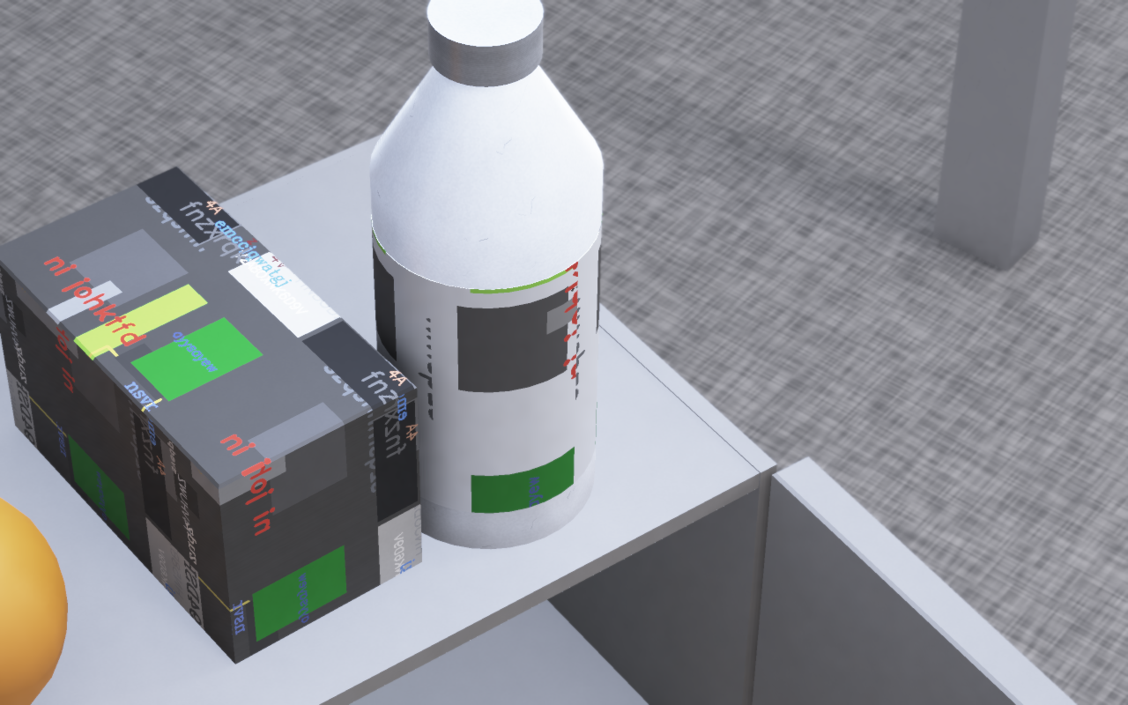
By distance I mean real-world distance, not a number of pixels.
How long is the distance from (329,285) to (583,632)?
17.0 centimetres

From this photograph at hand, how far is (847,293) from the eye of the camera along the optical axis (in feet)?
8.94

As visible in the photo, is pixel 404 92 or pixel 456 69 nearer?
pixel 456 69

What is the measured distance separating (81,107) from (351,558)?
2.17 metres

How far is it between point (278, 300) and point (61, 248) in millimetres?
67

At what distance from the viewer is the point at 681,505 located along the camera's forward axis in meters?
0.85

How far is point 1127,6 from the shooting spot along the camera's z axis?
10.070 feet

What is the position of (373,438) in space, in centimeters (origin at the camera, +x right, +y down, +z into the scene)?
(-5.2, 2.3, 79.0)

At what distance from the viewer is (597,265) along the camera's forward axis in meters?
0.80

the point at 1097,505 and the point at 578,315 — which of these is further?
the point at 1097,505

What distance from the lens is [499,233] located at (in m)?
0.76

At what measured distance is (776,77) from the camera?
9.748 feet

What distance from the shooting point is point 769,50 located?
9.856ft

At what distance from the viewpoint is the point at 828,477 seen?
86.5cm

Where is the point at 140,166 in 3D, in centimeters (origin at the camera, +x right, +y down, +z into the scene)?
(-41.6, -18.2, 285.1)

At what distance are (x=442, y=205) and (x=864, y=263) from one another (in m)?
2.02

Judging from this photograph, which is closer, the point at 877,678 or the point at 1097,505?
the point at 877,678
